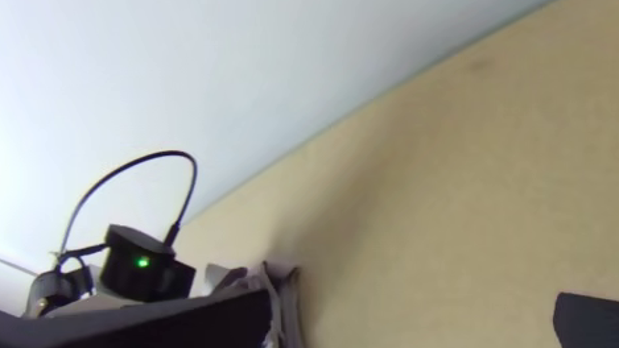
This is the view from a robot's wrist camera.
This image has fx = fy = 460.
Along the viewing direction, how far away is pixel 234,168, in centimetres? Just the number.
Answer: 77.5
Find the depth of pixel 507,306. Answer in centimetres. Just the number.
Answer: 36.1
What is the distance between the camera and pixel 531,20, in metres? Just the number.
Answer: 0.474
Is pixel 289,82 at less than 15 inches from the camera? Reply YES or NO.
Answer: NO
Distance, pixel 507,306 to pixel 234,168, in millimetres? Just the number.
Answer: 528
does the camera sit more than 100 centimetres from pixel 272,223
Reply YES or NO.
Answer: NO
